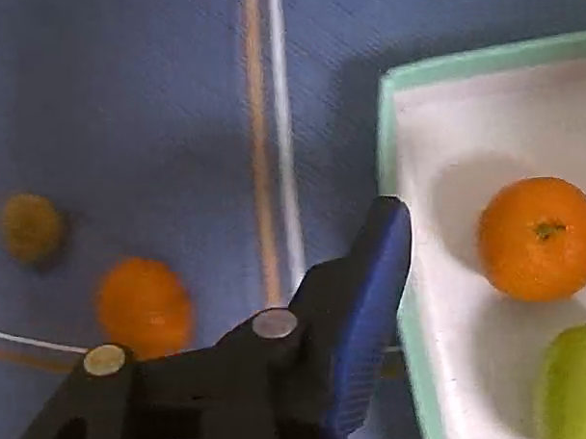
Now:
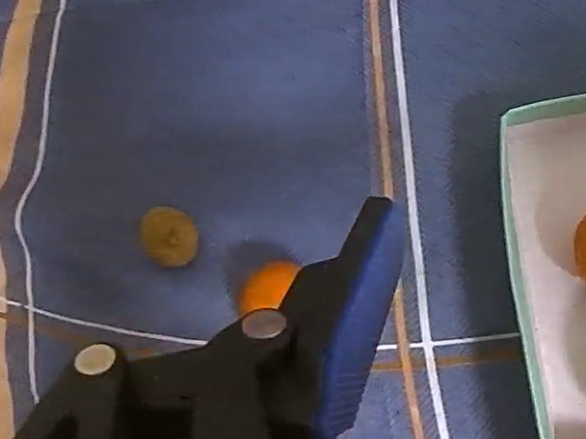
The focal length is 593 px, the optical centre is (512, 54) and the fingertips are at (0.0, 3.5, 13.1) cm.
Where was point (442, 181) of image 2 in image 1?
[323, 158]
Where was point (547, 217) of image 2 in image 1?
[447, 201]
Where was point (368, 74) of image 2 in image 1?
[241, 31]
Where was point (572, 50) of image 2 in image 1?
out of view
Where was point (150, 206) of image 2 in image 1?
[14, 194]
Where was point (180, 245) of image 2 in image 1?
[36, 238]
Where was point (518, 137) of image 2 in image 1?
[412, 102]
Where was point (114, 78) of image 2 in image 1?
out of view
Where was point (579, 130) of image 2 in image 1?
[491, 93]
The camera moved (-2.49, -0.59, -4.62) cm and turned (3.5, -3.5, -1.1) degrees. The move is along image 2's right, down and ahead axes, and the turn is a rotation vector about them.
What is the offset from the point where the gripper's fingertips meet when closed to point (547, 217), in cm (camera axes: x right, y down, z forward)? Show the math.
Match in image 1: (447, 201)
Lens distortion: small
Without the rotation = (447, 201) rotated by (-3.5, 3.5, 1.1) degrees = (479, 238)
Parallax in x = 479 − 547 = -68 px
Pixels from centre = 479 − 512 = -33 px
Depth = (focal length × move right − pixels from centre × move ahead) / parallax = (593 × (-2.49) − (-33) × (-4.62)) / (-68) = (-1476.57 − 152.46) / (-68) = -1629.03 / (-68) = 24.0 cm
Right of the camera ≈ 1.5 cm
Down from the camera ≈ 6.8 cm
Offset = (right, down, depth) − fingertips = (1.5, 6.8, 24.0) − (0.0, 3.5, 13.1) = (1.5, 3.3, 10.9) cm
Would the fingertips close on that exact spot? no
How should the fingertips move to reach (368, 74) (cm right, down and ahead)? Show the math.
Match in image 1: (241, 31)
Lens distortion: too large to triangulate
Depth ≈ 26.6 cm
Right of the camera = (x − centre x) × depth / focal length = (368 − 512) × 26.6 / 593 = -6.5 cm
Down from the camera = (y − centre y) × depth / focal length = (74 − 54) × 26.6 / 593 = 0.9 cm
Offset = (right, down, depth) − fingertips = (-6.5, 0.9, 26.6) − (0.0, 3.5, 13.1) = (-6.5, -2.6, 13.5) cm
Would the fingertips close on that exact spot? no
